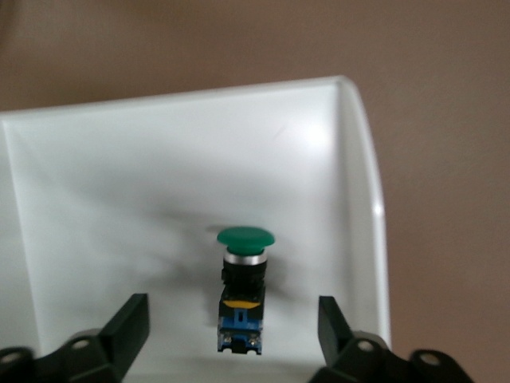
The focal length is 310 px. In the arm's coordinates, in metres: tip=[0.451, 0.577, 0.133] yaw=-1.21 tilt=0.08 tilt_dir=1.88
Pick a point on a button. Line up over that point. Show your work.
Button: at (243, 279)
Where the gripper would land: (245, 275)
Gap right in the picture: about -0.001 m
Gap up in the picture: about -0.004 m
Picture right, in the arm's axes = (cos(yaw), sin(yaw)) = (cos(-1.21), sin(-1.21)) = (0.353, -0.936)
Picture up, in the arm's axes = (-sin(yaw), cos(yaw)) = (0.936, 0.353)
Move = gap right * picture right + gap up * picture up = -0.001 * (0.353, -0.936) + (-0.004) * (0.936, 0.353) = (-0.004, 0.000) m
Target = tip + move = (0.451, 0.577) + (-0.004, 0.000) = (0.447, 0.577) m
Length of the move = sqrt((-0.004)^2 + 0.000^2) = 0.004 m
Lined up already (within 0.02 m)? 0.004 < 0.02, so yes
